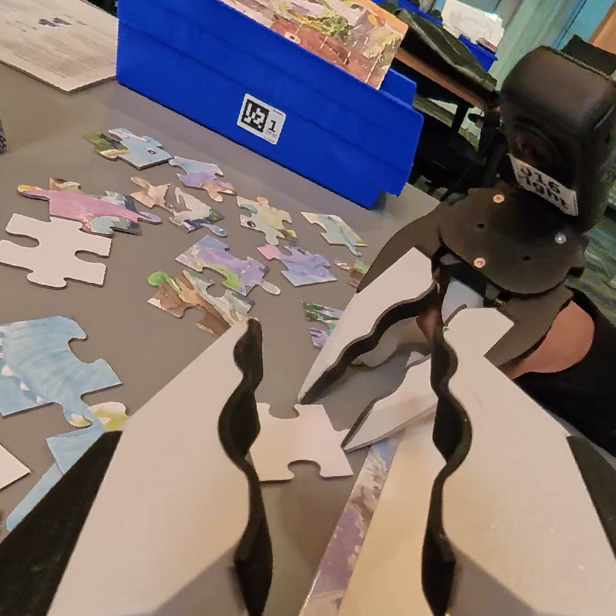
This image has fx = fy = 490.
depth from camera for the puzzle tray near [344, 536] Answer: Roughly 19.3 cm.
Which has the lower depth value, the point at [134, 274] or the point at [366, 463]? Answer: Closer: the point at [366, 463]
Which has the lower depth value, the point at [116, 433] or the point at [343, 62]? Answer: The point at [116, 433] is closest.
